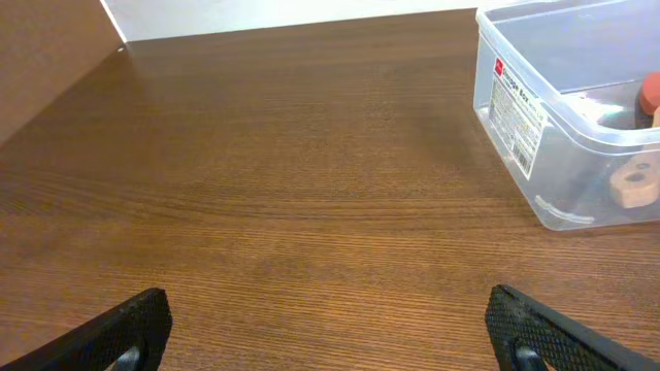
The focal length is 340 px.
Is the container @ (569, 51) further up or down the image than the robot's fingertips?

Up.

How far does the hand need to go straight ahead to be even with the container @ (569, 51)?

262 millimeters.

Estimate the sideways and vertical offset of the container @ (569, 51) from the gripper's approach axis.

Right: 222 millimeters, then up: 50 millimeters.

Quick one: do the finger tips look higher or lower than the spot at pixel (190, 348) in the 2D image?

Higher.

